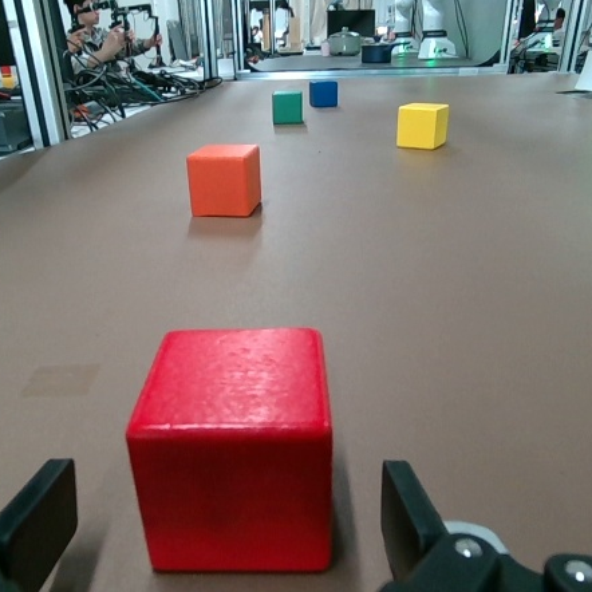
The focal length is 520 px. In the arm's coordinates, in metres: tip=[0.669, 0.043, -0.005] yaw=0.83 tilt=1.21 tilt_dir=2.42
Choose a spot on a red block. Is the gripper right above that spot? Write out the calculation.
Red block: at (229, 430)
Going straight down, the gripper lands at: (230, 472)
Error right in the image: about 0.004 m
Error up in the image: about -0.027 m (measured parallel to the ground, though from here the point appears above the landing spot)
Image right, in the arm's axes = (cos(yaw), sin(yaw)) = (cos(0.83), sin(0.83)) = (0.675, 0.738)
Image up, in the arm's axes = (-sin(yaw), cos(yaw)) = (-0.738, 0.675)
Move = error right * image right + error up * image up = 0.004 * (0.675, 0.738) + (-0.027) * (-0.738, 0.675) = (0.023, -0.015) m
Target = tip + move = (0.669, 0.043) + (0.023, -0.015) = (0.692, 0.028) m
Length of the move = sqrt(0.023^2 + (-0.015)^2) = 0.027 m
Lined up (within 0.02 m)? 0.027 >= 0.02, so no
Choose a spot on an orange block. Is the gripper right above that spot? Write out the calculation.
Orange block: at (224, 173)
Going straight down, the gripper lands at: (230, 472)
Error right in the image: about -0.017 m
Error up in the image: about 0.277 m
Image right, in the arm's axes = (cos(yaw), sin(yaw)) = (cos(0.83), sin(0.83)) = (0.675, 0.738)
Image up, in the arm's axes = (-sin(yaw), cos(yaw)) = (-0.738, 0.675)
Move = error right * image right + error up * image up = -0.017 * (0.675, 0.738) + 0.277 * (-0.738, 0.675) = (-0.216, 0.174) m
Target = tip + move = (0.669, 0.043) + (-0.216, 0.174) = (0.453, 0.217) m
Length of the move = sqrt((-0.216)^2 + 0.174^2) = 0.277 m
Lined up (within 0.02 m)? 0.277 >= 0.02, so no
